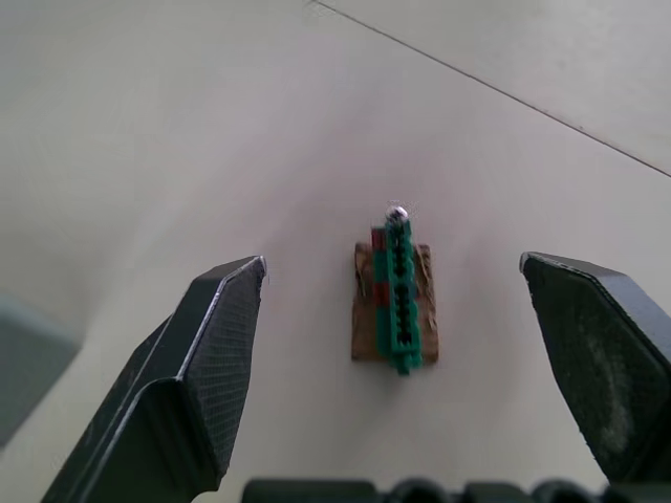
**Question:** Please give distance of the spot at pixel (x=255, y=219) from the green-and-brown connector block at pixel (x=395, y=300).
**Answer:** 5.7 cm.

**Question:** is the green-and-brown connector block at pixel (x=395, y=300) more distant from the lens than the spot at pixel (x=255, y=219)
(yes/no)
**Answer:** No.

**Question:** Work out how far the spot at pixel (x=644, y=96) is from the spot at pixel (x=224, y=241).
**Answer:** 18.2 cm.

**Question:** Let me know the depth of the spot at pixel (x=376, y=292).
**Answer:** 12.2 cm.

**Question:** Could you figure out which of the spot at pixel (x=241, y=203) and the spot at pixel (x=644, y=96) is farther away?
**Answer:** The spot at pixel (x=644, y=96).

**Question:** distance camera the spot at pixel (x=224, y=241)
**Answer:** 13.7 cm.

